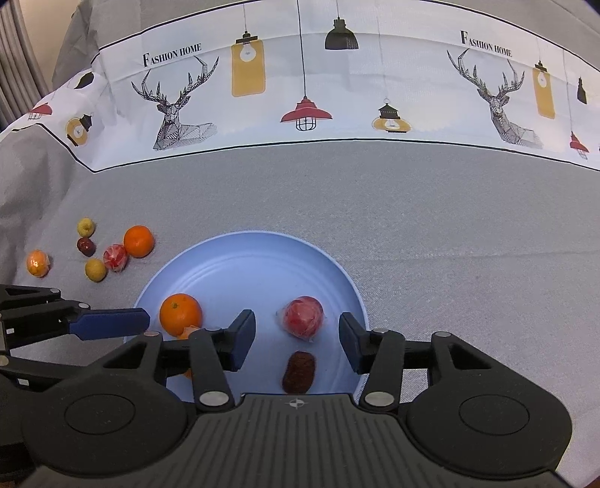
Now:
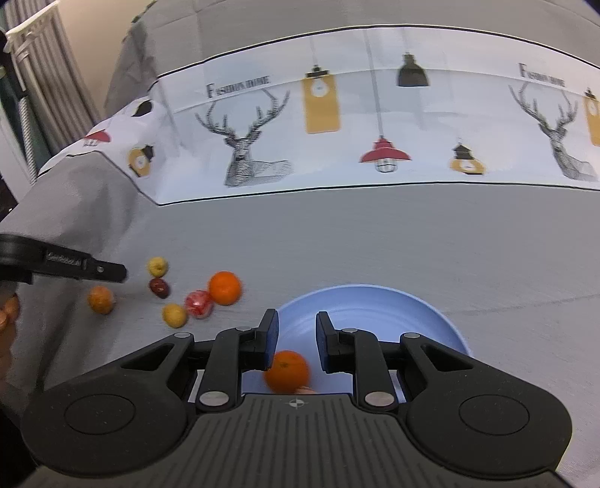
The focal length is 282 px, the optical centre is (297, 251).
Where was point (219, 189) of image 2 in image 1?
[148, 152]
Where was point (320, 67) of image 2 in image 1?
[250, 33]
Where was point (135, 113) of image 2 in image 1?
[77, 86]
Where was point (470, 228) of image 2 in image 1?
[384, 182]
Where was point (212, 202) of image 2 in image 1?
[140, 165]
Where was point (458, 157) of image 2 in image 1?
[382, 116]
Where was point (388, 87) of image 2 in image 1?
[315, 50]
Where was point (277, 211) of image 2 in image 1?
[196, 169]
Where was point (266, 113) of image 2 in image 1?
[196, 79]
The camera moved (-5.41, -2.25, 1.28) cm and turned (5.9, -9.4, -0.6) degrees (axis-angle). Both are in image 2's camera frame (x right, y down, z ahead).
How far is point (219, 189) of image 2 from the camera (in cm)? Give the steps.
In image 1: (148, 152)
Lens distortion: too large to triangulate
Depth ~ 47.4 cm
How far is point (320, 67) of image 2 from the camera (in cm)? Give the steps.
In image 1: (250, 33)
Lens distortion: too large to triangulate
Depth ~ 42.4 cm
